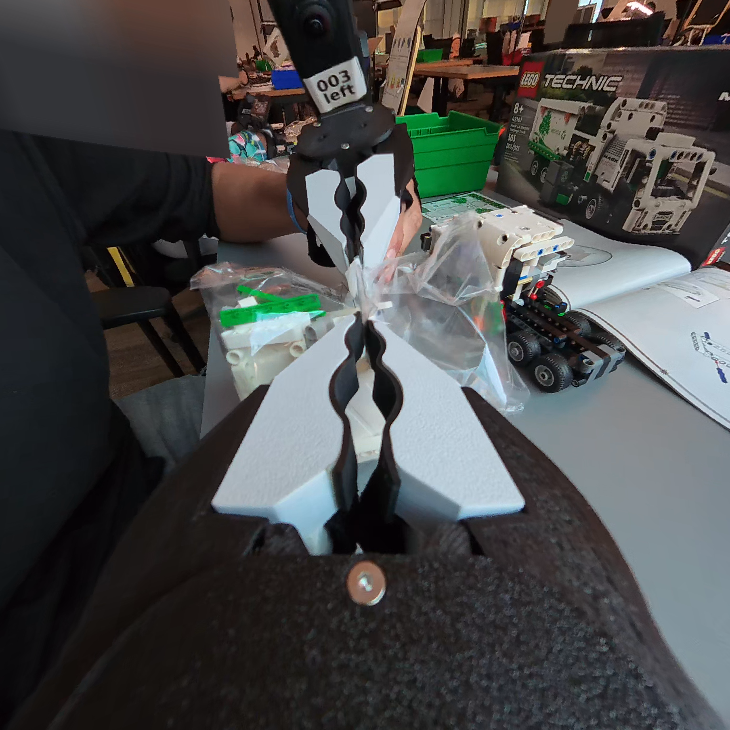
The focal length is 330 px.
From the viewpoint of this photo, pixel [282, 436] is 3 in away.
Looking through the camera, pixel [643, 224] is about 16 in away.
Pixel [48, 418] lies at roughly 10 in from the camera.
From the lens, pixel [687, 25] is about 129 in away.
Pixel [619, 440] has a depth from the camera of 9 in.
